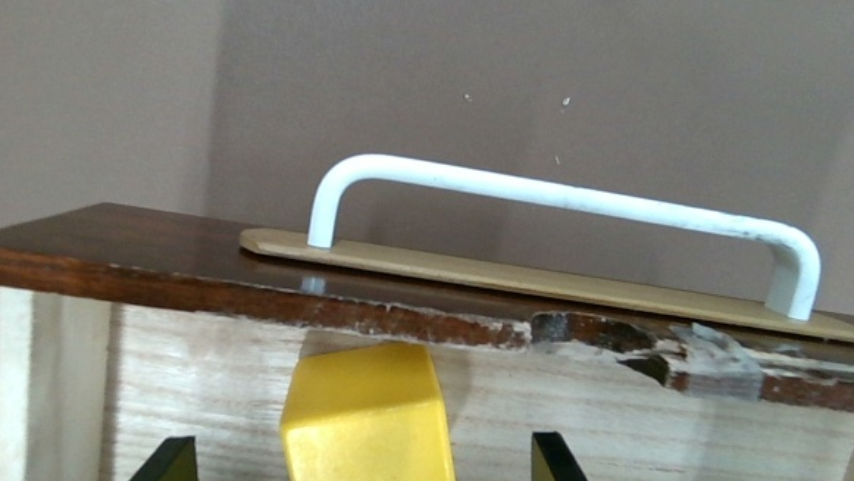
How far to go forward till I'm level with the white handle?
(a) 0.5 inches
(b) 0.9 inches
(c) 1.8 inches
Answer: b
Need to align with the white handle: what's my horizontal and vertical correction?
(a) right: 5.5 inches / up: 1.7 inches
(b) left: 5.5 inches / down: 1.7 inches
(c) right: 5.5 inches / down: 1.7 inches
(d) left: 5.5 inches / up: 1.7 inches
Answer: a
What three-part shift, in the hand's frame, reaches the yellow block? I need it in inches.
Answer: left: 0.0 inches / up: 0.3 inches / forward: 0.1 inches
